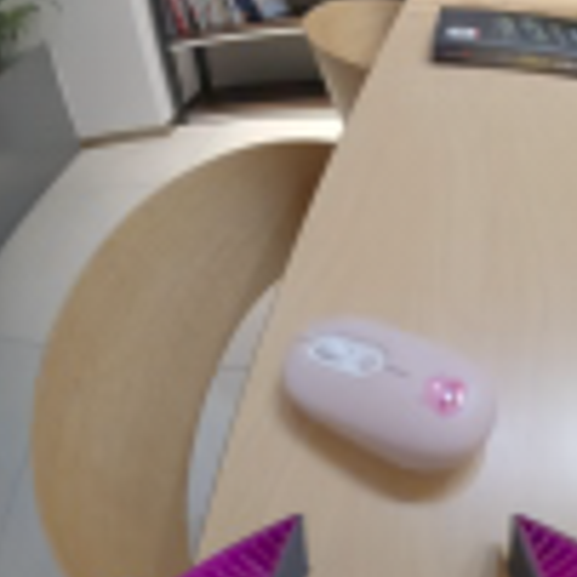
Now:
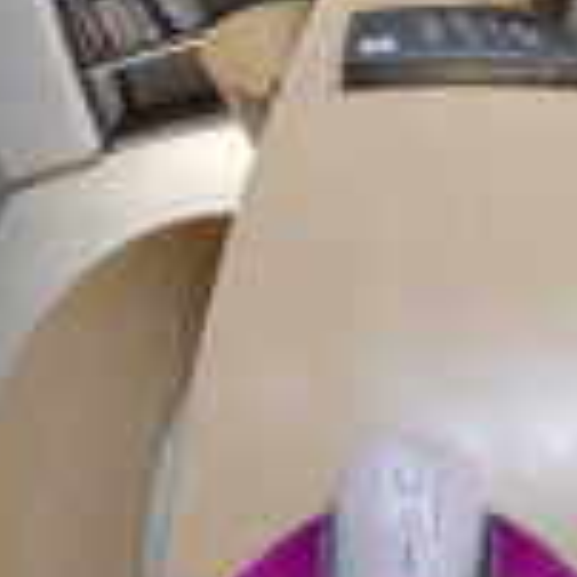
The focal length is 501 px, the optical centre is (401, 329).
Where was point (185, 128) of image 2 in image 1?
[257, 110]
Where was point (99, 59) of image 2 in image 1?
[182, 35]
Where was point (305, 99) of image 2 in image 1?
[400, 67]
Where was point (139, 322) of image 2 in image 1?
[239, 218]
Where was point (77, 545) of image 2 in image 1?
[146, 388]
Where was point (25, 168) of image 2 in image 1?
[96, 128]
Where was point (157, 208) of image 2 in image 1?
hidden
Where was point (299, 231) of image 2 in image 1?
[395, 147]
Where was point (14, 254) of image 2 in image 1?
[76, 205]
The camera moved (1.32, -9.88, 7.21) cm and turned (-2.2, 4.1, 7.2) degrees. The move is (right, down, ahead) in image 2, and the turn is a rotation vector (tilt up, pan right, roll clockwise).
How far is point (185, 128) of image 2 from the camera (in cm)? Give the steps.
In image 1: (257, 110)
Lens distortion: too large to triangulate
Estimated depth ≈ 190.3 cm
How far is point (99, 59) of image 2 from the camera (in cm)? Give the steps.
In image 1: (182, 35)
Lens distortion: too large to triangulate
Estimated depth ≈ 161.4 cm
